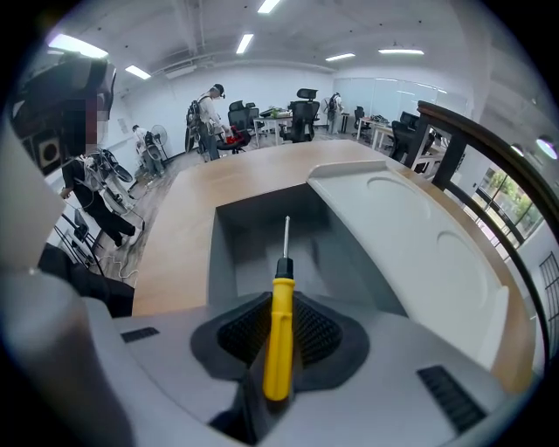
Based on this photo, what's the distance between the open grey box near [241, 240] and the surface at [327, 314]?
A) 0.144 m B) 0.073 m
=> A) 0.144 m
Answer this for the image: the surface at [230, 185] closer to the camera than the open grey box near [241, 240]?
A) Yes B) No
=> B) No
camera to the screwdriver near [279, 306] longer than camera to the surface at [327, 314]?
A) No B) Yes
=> B) Yes
